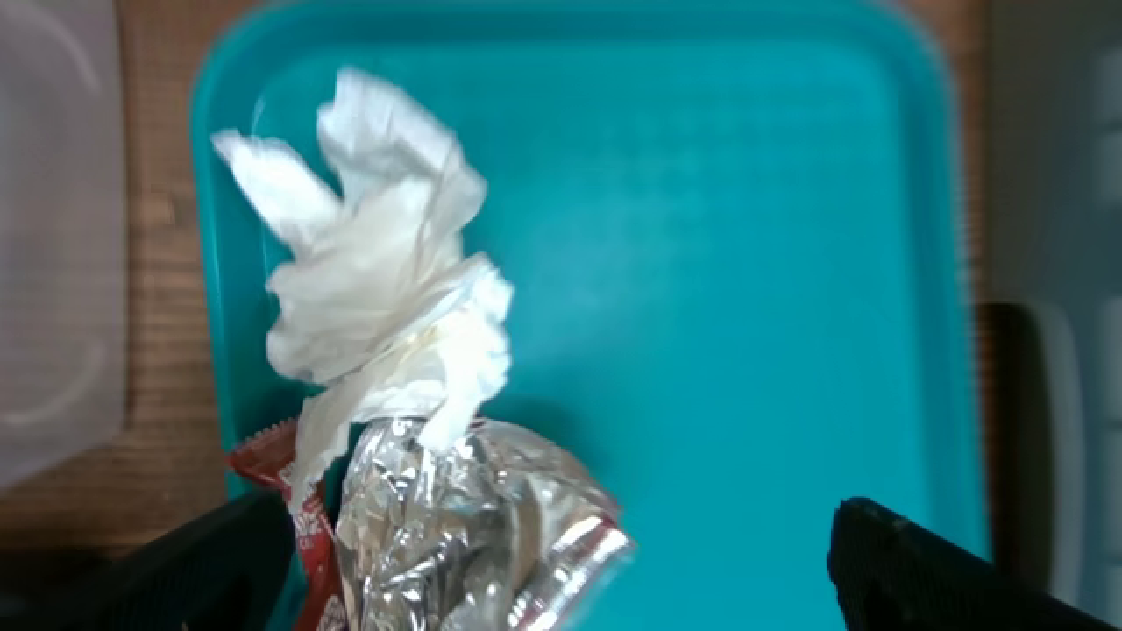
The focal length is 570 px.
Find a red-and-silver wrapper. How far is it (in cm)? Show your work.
Pixel: (481, 537)
Opposite edges: (337, 524), (616, 524)
Size in the image = 616 - 337 = 279 px
Physical size: about 9.6 cm
Depth = focal length * physical size / size in the image = 570 * 9.6 / 279 = 19.6 cm
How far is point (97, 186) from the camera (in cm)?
20.0
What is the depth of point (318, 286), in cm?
16.8
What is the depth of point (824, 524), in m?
0.255
